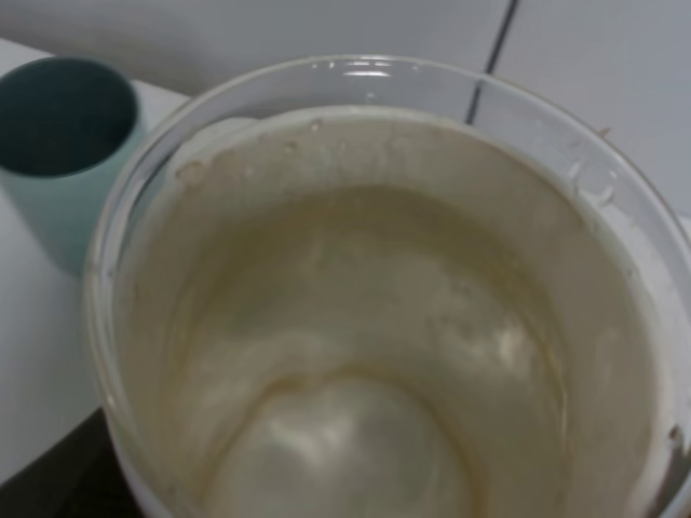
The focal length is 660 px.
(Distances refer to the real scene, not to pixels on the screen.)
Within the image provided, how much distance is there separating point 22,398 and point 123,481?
0.271 metres

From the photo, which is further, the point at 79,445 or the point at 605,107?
the point at 605,107

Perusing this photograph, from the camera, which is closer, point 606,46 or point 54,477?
point 54,477

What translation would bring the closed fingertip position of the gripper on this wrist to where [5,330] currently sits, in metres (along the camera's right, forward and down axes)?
(-0.182, 0.228, 0.007)

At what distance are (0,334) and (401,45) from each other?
0.302m

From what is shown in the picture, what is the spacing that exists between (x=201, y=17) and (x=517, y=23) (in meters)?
0.218

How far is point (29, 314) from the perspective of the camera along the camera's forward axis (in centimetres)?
35.4

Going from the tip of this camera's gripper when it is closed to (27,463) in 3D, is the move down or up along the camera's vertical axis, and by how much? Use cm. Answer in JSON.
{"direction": "down", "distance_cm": 6.7}

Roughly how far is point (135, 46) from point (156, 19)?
37mm

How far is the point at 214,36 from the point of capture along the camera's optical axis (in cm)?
47.9

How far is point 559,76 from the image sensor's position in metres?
0.431

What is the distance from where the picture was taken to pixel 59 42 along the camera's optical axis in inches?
20.03

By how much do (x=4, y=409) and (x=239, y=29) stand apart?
0.292 metres

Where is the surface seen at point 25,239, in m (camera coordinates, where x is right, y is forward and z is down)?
(-0.185, 0.380, -0.012)

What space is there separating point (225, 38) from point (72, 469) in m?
0.440

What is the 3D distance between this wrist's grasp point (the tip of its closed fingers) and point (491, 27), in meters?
0.354

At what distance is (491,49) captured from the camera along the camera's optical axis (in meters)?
0.428

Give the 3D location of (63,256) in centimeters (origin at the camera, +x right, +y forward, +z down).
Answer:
(-15.3, 35.6, -0.2)

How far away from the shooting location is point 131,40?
1.622ft

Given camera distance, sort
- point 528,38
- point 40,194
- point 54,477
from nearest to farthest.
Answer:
point 54,477, point 40,194, point 528,38

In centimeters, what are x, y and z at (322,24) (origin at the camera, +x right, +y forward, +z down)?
(-1.7, 45.2, -16.1)

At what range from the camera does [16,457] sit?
12.40 inches

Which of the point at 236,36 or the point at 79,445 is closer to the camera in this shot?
the point at 79,445

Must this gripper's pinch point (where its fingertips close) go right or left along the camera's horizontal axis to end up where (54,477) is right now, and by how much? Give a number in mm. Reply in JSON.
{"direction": "left", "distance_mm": 39}

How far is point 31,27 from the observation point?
497mm

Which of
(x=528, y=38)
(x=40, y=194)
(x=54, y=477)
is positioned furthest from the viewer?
(x=528, y=38)

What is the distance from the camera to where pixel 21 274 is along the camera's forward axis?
36.7 cm
